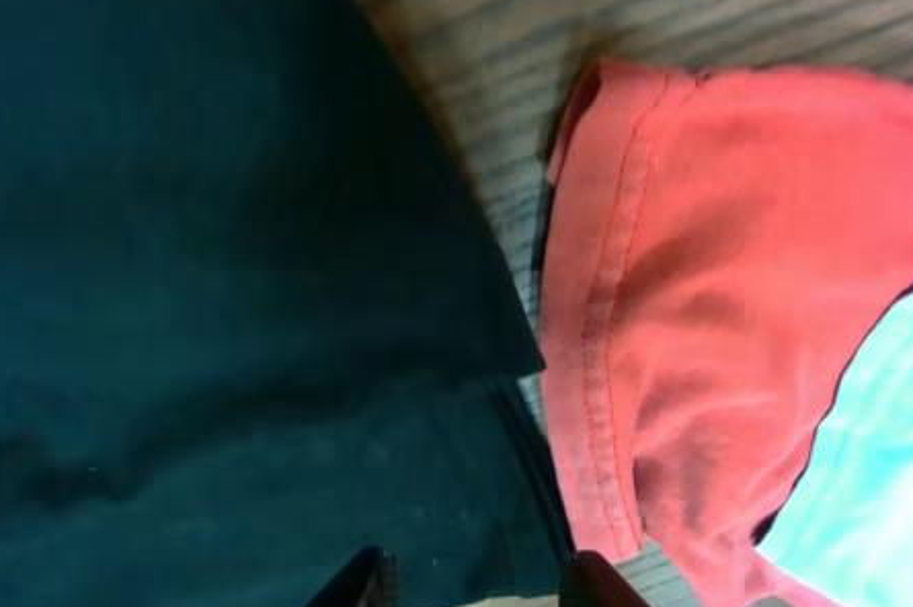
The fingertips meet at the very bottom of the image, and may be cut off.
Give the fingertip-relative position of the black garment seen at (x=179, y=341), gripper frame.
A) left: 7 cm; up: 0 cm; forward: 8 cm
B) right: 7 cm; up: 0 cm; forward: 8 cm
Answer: A)
